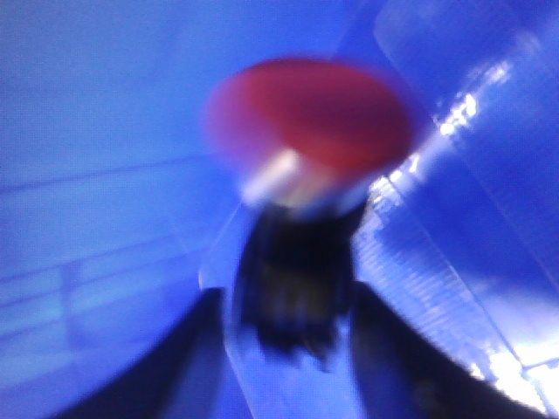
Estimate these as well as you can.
<question>how far is the button seen at (307,175) in front of gripper along the direction its pointing
Report lengths in centimeters.</question>
<answer>0.6 cm</answer>
<question>Across and up/down, how far is the button seen at (307,175) from where the TCP is pointing?
A. right: 0.5 cm and down: 3.8 cm
B. right: 0.5 cm and up: 3.8 cm</question>
<answer>B</answer>
